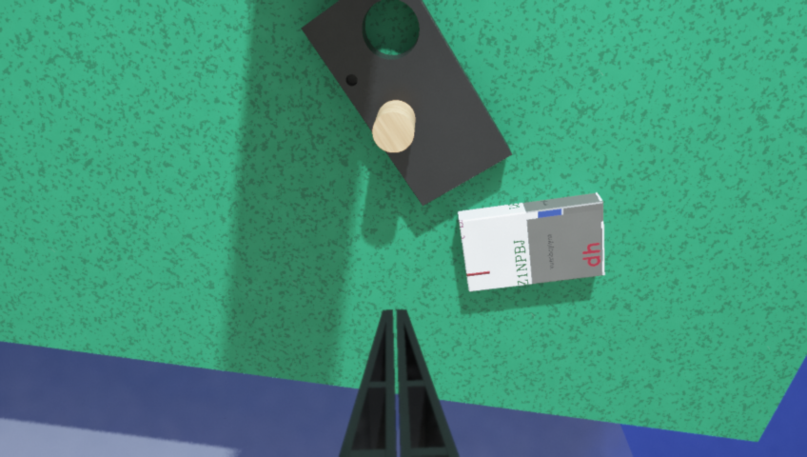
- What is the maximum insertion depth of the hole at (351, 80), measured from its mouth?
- Approx. 0.8 cm.
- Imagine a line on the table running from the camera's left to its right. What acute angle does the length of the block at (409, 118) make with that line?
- Approx. 57 deg.
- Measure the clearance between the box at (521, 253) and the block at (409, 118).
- Approx. 2.5 cm.
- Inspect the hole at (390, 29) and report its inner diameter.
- Approx. 3.8 cm.
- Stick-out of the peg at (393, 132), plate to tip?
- Approx. 3.3 cm.
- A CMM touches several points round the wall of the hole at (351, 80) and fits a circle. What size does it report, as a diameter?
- Approx. 0.8 cm.
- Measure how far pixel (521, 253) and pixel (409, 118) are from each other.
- Approx. 14.5 cm.
